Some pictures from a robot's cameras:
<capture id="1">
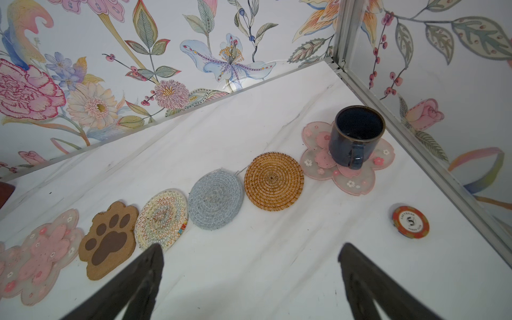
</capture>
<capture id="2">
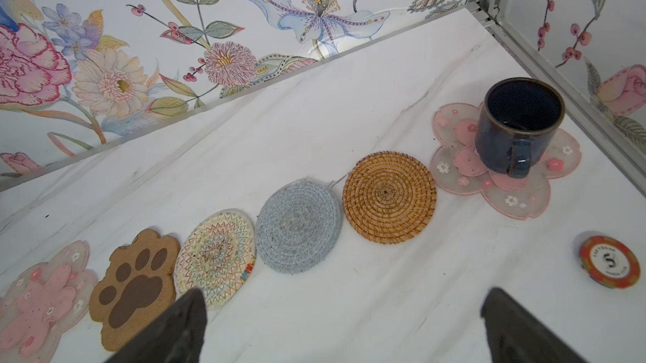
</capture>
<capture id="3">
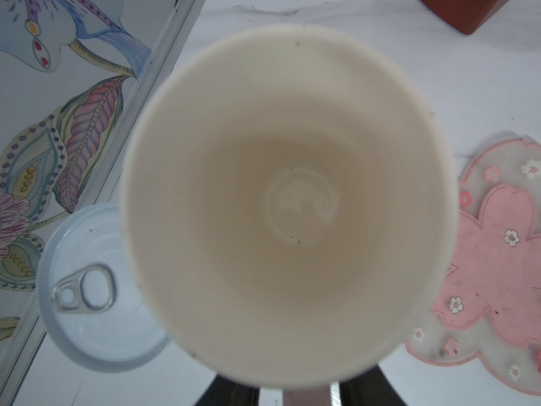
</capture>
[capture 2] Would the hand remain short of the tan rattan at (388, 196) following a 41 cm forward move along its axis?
No

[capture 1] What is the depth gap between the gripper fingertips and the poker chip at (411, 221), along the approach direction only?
11.3 cm

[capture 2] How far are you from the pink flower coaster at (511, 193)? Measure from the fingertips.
26.8 cm

